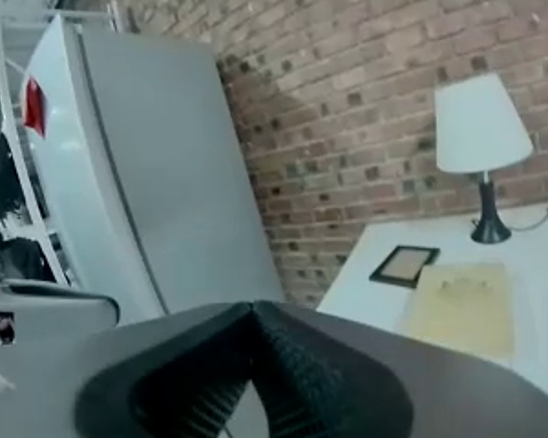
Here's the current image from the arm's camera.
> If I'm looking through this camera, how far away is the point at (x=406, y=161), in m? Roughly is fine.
About 0.75 metres.
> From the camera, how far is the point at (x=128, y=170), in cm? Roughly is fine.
58 centimetres.
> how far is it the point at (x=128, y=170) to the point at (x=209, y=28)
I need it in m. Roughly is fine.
Estimated: 0.68 metres.
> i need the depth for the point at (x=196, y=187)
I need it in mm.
763 millimetres, roughly.
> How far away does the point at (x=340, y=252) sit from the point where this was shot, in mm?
980 millimetres or so.
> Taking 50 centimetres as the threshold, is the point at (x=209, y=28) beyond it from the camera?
yes
